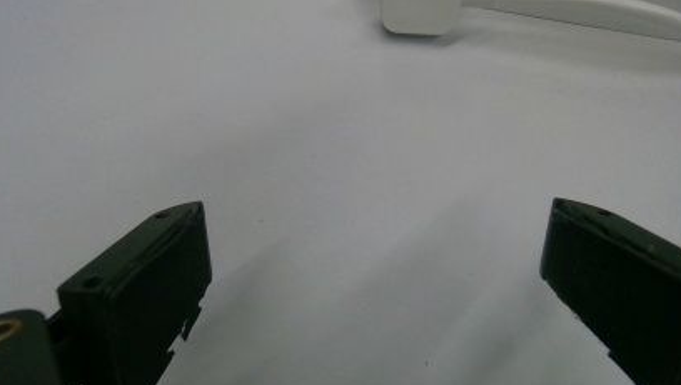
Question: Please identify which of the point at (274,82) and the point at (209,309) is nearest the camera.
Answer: point at (209,309)

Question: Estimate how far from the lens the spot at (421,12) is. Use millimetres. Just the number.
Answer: 173

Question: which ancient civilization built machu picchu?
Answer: the inca

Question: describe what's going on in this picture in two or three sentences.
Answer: two dark gripper fingers are spread open over a plain, pale surface. a white object with rounded corners sits at the top edge, with a long, pale curved piece next to it. nothing is being held between the fingers.

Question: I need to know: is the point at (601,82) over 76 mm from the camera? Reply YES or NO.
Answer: YES.

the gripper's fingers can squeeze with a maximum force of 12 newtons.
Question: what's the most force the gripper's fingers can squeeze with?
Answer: 12 newtons

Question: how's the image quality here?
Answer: a bit soft and grainy

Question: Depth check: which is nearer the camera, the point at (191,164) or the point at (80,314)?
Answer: point at (80,314)

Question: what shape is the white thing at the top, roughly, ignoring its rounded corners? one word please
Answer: rectangular

